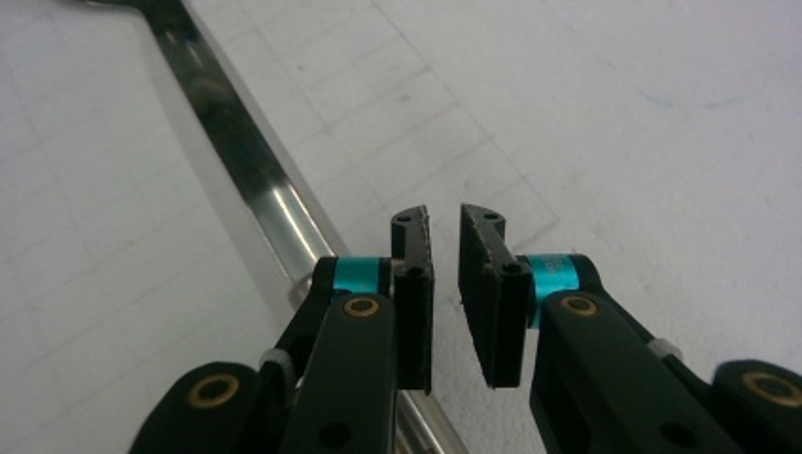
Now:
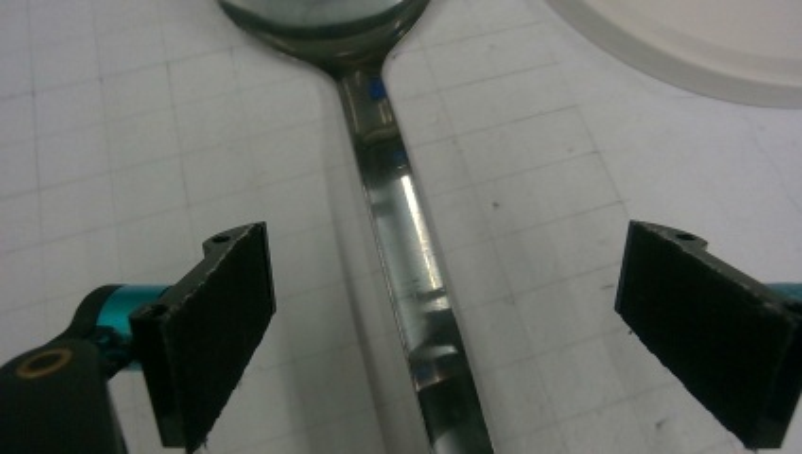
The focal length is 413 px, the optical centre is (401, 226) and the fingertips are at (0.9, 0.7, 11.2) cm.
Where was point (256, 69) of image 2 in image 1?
[74, 24]
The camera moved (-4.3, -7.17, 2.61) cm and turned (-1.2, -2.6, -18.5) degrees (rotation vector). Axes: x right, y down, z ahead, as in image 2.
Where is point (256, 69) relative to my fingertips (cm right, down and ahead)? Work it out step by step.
In image 1: (74, 24)
Lens distortion: small
With the camera's turn undone = (74, 24) rotated by (1.2, 2.6, 18.5) degrees = (179, -70)
Disparity in y = -70 - 69 = -139 px
Pixels from centre = -70 - 226 = -296 px
Depth = (focal length × move down - pixels from centre × move ahead) / disparity = (413 × (-7.17) - (-296) × 2.61) / (-139) = (-2961.21 - (-772.56)) / (-139) = -2188.65 / (-139) = 15.7 cm
Right of the camera = (x - centre x) × depth / focal length = (256 - 401) × 15.7 / 413 = -5.5 cm
Down from the camera = (y - centre y) × depth / focal length = (69 - 226) × 15.7 / 413 = -6.0 cm
Offset = (right, down, depth) - fingertips = (-5.5, -6.0, 15.7) - (0.9, 0.7, 11.2) = (-6.4, -6.7, 4.5) cm
Would the fingertips close on that exact spot? no
